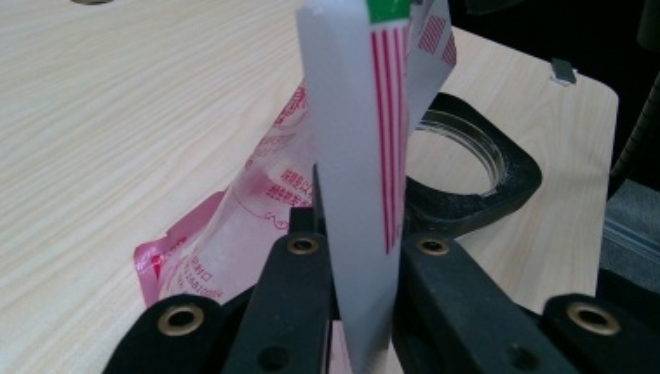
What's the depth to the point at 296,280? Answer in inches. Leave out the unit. 2.7
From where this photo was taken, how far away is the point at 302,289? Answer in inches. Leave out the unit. 2.6
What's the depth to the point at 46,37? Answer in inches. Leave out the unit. 12.8
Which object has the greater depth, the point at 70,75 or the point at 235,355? point at 70,75
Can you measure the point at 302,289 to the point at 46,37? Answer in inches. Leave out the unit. 15.3
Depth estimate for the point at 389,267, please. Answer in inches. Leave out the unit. 2.8
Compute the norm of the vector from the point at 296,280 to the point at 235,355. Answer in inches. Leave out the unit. 0.7
